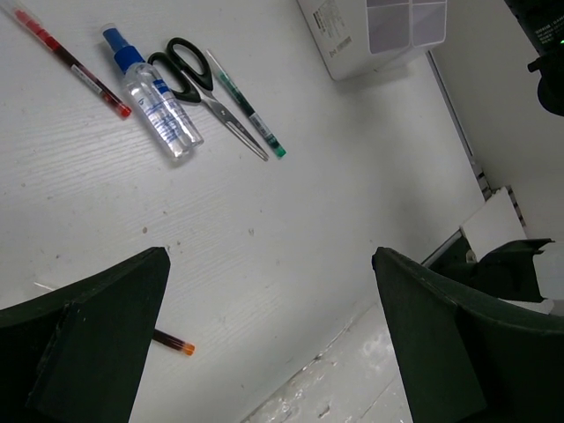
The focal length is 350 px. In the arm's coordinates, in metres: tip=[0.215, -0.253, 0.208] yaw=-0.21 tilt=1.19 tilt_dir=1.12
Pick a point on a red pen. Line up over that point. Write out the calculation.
Red pen: at (71, 57)
Going straight down, the gripper lands at: (165, 278)
Gap right in the picture: about -0.098 m
Gap up in the picture: about 0.186 m
Picture right, in the arm's axes = (cos(yaw), sin(yaw)) = (cos(-0.21), sin(-0.21)) = (0.978, -0.208)
Picture up, in the arm's axes = (-sin(yaw), cos(yaw)) = (0.208, 0.978)
Move = gap right * picture right + gap up * picture up = -0.098 * (0.978, -0.208) + 0.186 * (0.208, 0.978) = (-0.057, 0.202) m
New position = tip + move = (0.215, -0.253) + (-0.057, 0.202) = (0.158, -0.051) m
Length of the move = sqrt((-0.057)^2 + 0.202^2) = 0.210 m
Already lined up (within 0.02 m)? 0.210 >= 0.02, so no
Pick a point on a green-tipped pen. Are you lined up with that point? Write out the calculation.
Green-tipped pen: at (251, 115)
Going straight down, the gripper lands at: (165, 278)
Gap right in the picture: about 0.078 m
Gap up in the picture: about 0.182 m
Picture right, in the arm's axes = (cos(yaw), sin(yaw)) = (cos(-0.21), sin(-0.21)) = (0.978, -0.208)
Picture up, in the arm's axes = (-sin(yaw), cos(yaw)) = (0.208, 0.978)
Move = gap right * picture right + gap up * picture up = 0.078 * (0.978, -0.208) + 0.182 * (0.208, 0.978) = (0.114, 0.162) m
New position = tip + move = (0.215, -0.253) + (0.114, 0.162) = (0.329, -0.091) m
Length of the move = sqrt(0.114^2 + 0.162^2) = 0.198 m
Lined up (within 0.02 m)? 0.198 >= 0.02, so no
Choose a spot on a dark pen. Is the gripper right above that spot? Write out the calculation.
Dark pen: at (177, 345)
Going straight down, the gripper lands at: (165, 278)
Gap right in the picture: about 0.014 m
Gap up in the picture: about -0.059 m
Picture right, in the arm's axes = (cos(yaw), sin(yaw)) = (cos(-0.21), sin(-0.21)) = (0.978, -0.208)
Picture up, in the arm's axes = (-sin(yaw), cos(yaw)) = (0.208, 0.978)
Move = gap right * picture right + gap up * picture up = 0.014 * (0.978, -0.208) + (-0.059) * (0.208, 0.978) = (0.001, -0.061) m
New position = tip + move = (0.215, -0.253) + (0.001, -0.061) = (0.216, -0.314) m
Length of the move = sqrt(0.001^2 + (-0.061)^2) = 0.061 m
Lined up (within 0.02 m)? 0.061 >= 0.02, so no
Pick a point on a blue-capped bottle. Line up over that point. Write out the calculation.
Blue-capped bottle: at (154, 98)
Going straight down, the gripper lands at: (165, 278)
Gap right in the picture: about -0.029 m
Gap up in the picture: about 0.159 m
Picture right, in the arm's axes = (cos(yaw), sin(yaw)) = (cos(-0.21), sin(-0.21)) = (0.978, -0.208)
Picture up, in the arm's axes = (-sin(yaw), cos(yaw)) = (0.208, 0.978)
Move = gap right * picture right + gap up * picture up = -0.029 * (0.978, -0.208) + 0.159 * (0.208, 0.978) = (0.005, 0.162) m
New position = tip + move = (0.215, -0.253) + (0.005, 0.162) = (0.220, -0.091) m
Length of the move = sqrt(0.005^2 + 0.162^2) = 0.162 m
Already lined up (within 0.02 m)? 0.162 >= 0.02, so no
